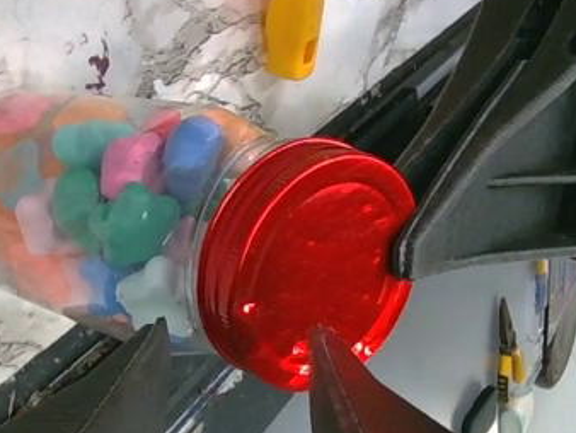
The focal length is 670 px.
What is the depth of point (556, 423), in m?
2.739
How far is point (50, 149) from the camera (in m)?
0.188
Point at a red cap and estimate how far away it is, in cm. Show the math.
Location: (293, 259)
Edge pixels: (253, 372), (362, 154)
Span in the image = sqrt((362 - 253)^2 + (372 - 154)^2) = 244 px
Real span: about 5.8 cm
Distance = focal length * real span / span in the image = 670 * 5.8 / 244 = 15.9 cm
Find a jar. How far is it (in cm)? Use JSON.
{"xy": [123, 213], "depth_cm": 17.1}
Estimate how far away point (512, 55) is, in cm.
19.9
